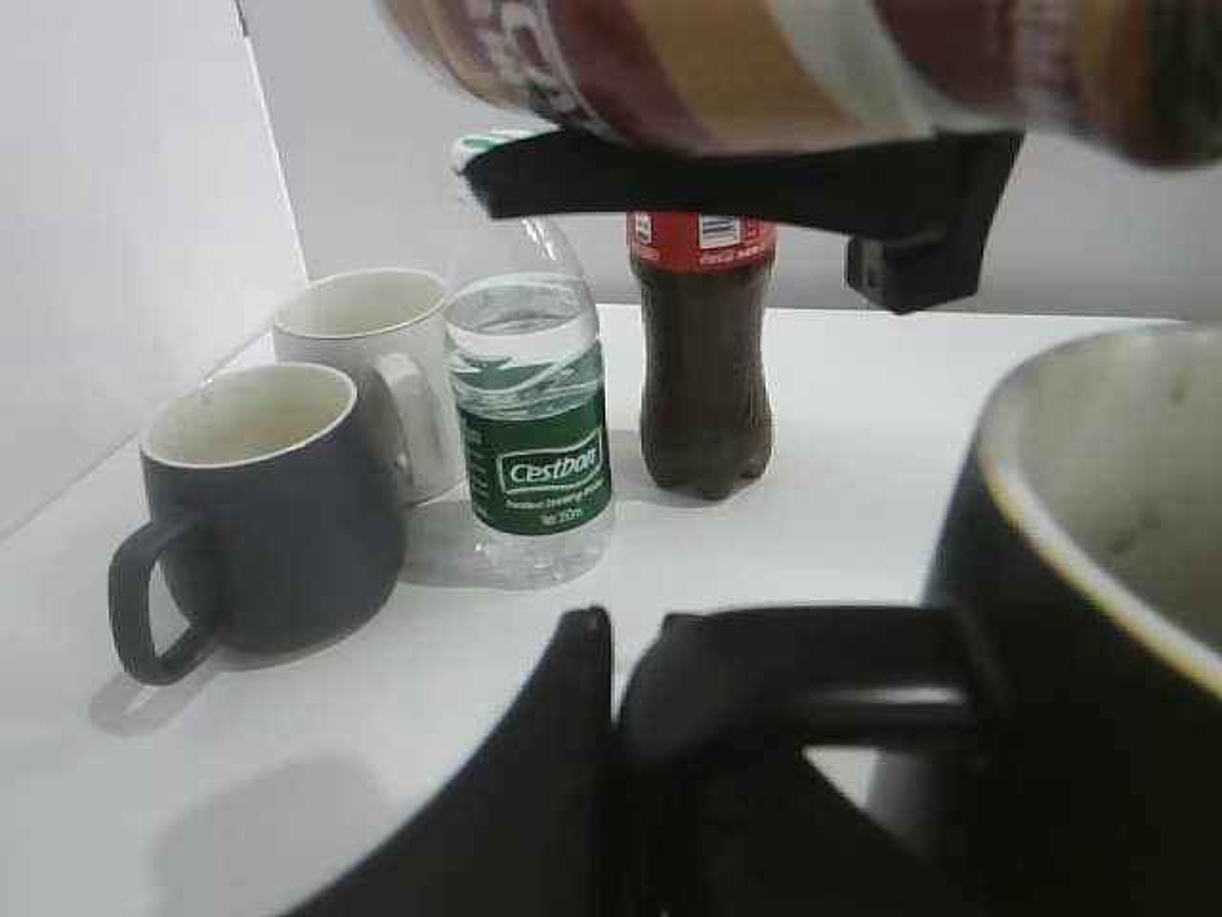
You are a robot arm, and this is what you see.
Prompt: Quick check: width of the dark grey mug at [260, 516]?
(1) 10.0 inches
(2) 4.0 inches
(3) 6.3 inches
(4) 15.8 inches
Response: (2) 4.0 inches

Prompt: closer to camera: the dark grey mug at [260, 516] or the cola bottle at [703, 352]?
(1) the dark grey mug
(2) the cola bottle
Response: (1) the dark grey mug

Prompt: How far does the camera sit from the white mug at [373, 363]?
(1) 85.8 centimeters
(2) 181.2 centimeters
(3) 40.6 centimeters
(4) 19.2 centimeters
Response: (3) 40.6 centimeters

